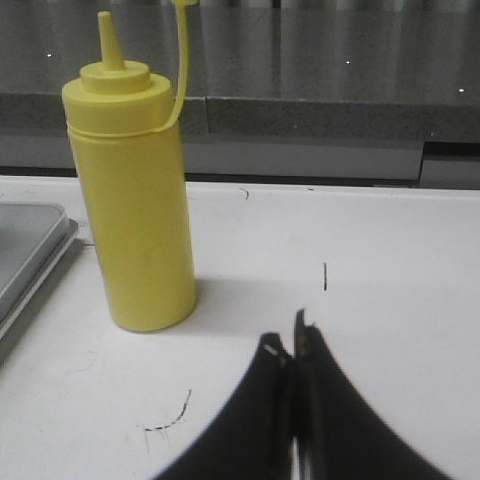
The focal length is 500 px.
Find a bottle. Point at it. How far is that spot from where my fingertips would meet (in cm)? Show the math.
Where the fingertips would meet: pixel (295, 369), depth ≈ 11.7 cm
Bottle: pixel (121, 109), depth ≈ 25.4 cm
Ahead = object depth - fingertip depth = 25.4 - 11.7 = 13.7 cm
Right of the fingertips ≈ -8.4 cm
Down from the fingertips ≈ -9.4 cm
Total distance = √(ahead² + right² + down²) = √(13.7² + (-8.4)² + (-9.4)²) = 18.6 cm
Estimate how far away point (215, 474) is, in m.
0.063
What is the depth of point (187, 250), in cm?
33.3
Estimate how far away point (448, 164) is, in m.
0.528
